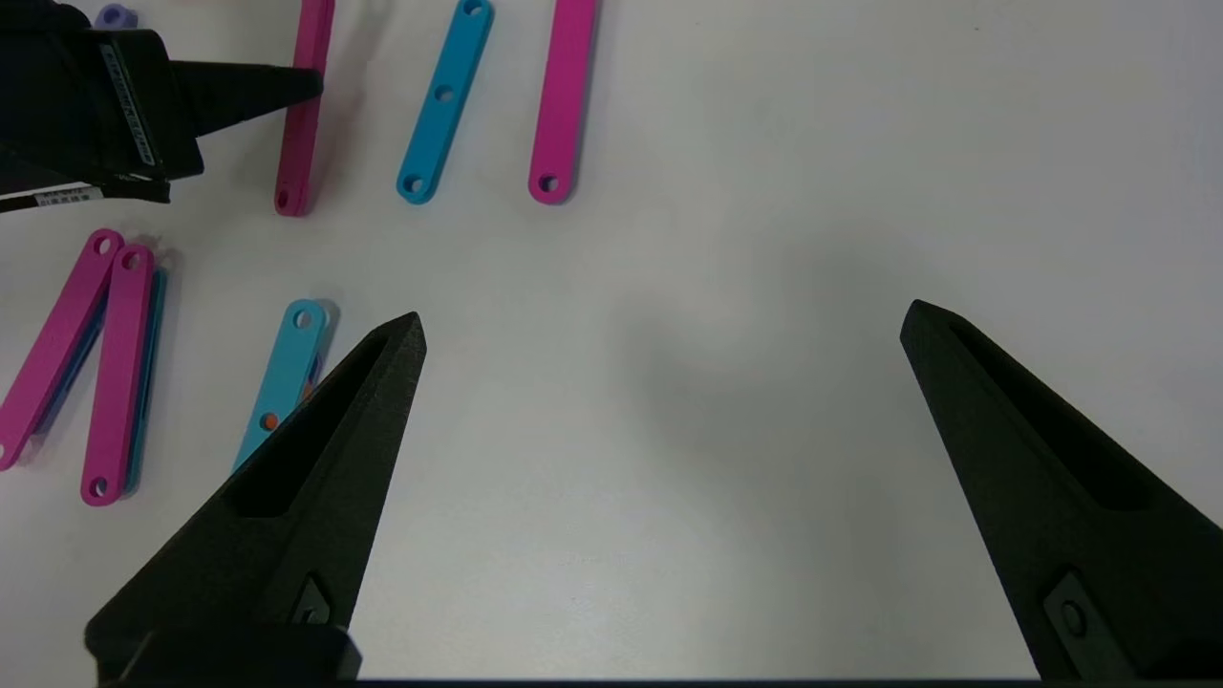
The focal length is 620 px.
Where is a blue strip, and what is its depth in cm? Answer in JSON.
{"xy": [464, 41], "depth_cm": 31.9}
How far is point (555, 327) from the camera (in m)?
0.290
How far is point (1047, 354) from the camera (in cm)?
26.1
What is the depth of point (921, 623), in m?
0.245
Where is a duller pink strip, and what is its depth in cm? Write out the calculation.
Position in the image: (108, 450)
Edges: (101, 506), (138, 245)
Size in the image = sqrt((138 - 101)**2 + (506 - 245)**2) = 264 px
True size ~ 13.0 cm
Depth = focal length * true size / size in the image = 620 * 13.0 / 264 = 30.5 cm
